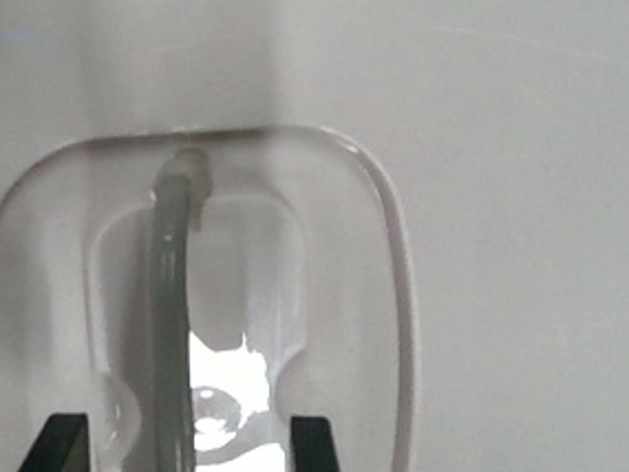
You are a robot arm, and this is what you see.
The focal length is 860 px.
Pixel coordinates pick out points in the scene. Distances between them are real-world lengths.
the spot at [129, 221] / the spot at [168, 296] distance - 0.7 inches.
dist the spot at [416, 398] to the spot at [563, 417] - 1.6 inches.
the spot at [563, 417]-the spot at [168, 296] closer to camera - The spot at [168, 296].
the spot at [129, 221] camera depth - 7.0 inches.
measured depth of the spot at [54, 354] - 7.1 inches.
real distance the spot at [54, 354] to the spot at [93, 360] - 0.3 inches.
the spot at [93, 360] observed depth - 7.2 inches.
